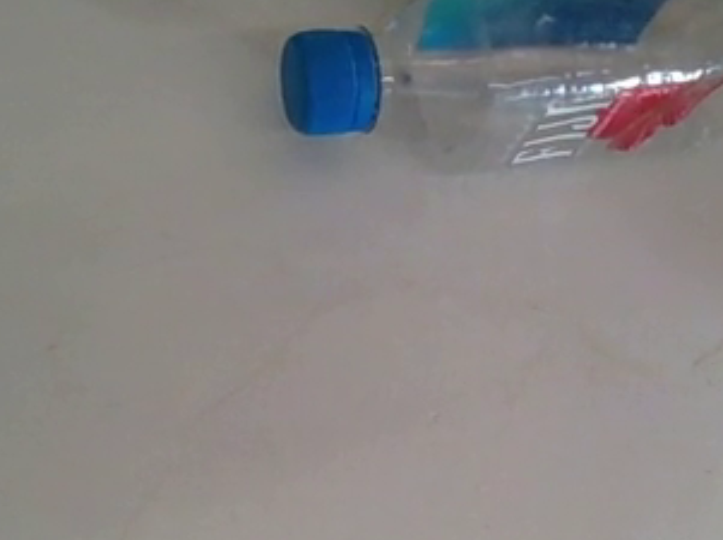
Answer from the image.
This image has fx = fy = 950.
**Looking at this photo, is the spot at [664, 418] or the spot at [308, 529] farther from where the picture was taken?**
the spot at [664, 418]

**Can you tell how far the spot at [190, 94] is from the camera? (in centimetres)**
30.3 cm

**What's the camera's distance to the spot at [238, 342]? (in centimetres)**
27.8 cm

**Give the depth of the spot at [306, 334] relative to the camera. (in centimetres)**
28.4 cm

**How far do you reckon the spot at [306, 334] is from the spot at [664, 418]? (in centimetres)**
12.3 cm

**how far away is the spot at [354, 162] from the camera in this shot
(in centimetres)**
31.0 cm

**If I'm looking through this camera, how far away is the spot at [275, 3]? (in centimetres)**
32.4 cm

